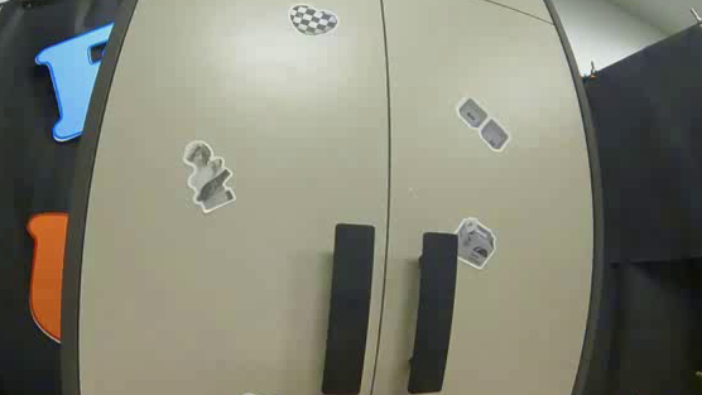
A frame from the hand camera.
What is the depth value of point (568, 174)? (in cm) Format: JSON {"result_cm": 38.6}
Along the viewing direction, how far away is the tall beige double-door shoe cabinet near (277, 163)? (in cm) Format: JSON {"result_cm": 30.9}
Work out how far point (24, 172) is from the camera's viewpoint. (in cm) Format: JSON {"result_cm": 57.5}
What is the distance between the camera and point (123, 112)? (in cm) Format: JSON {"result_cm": 28.2}
For this photo, is point (129, 181) or point (458, 323) closer to the camera? Format: JSON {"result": "point (129, 181)"}
